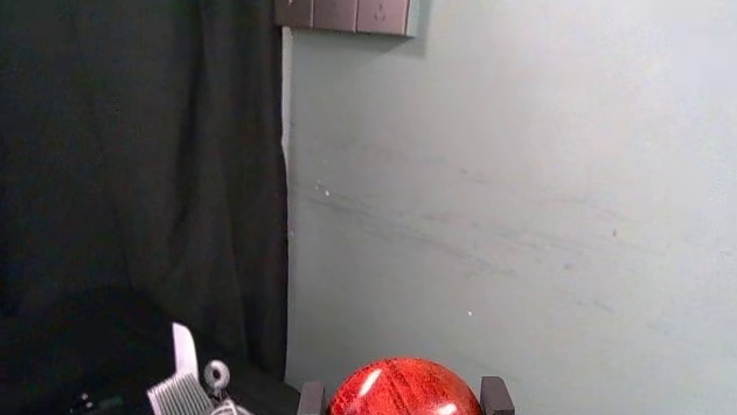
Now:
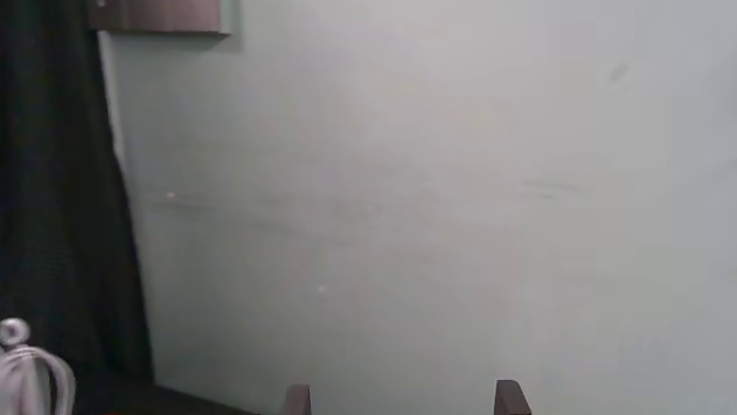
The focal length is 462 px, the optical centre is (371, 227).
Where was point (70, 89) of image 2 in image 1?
[251, 83]
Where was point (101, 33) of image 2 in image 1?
[285, 29]
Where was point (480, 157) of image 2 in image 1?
[695, 205]
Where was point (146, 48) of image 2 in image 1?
[325, 46]
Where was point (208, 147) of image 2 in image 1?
[372, 152]
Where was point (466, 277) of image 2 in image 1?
[646, 338]
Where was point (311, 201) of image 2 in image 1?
[473, 223]
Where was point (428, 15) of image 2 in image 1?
[658, 31]
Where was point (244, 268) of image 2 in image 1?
[390, 278]
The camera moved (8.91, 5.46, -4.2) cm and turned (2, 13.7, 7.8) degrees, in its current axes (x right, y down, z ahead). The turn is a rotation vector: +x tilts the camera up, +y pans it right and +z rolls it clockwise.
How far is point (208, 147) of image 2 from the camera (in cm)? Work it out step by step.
In image 1: (372, 152)
Lens distortion: small
With the camera's turn undone = (372, 152) rotated by (-2, -13.7, -7.8) degrees = (251, 175)
Disparity in x = 251 - 208 = 43 px
Pixels from centre = 251 - 371 = -120 px
Depth = (focal length * move right - pixels from centre * move ahead) / disparity = (462 * 8.91 - (-120) * (-4.2)) / 43 = (4116.42 - 504) / 43 = 3612.42 / 43 = 84.0 cm
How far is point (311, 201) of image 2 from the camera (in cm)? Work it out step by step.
In image 1: (473, 223)
Lens distortion: small
With the camera's turn undone = (473, 223) rotated by (-2, -13.7, -7.8) degrees = (361, 233)
Disparity in x = 361 - 311 = 50 px
Pixels from centre = 361 - 371 = -10 px
Depth = (focal length * move right - pixels from centre * move ahead) / disparity = (462 * 8.91 - (-10) * (-4.2)) / 50 = (4116.42 - 42) / 50 = 4074.42 / 50 = 81.5 cm
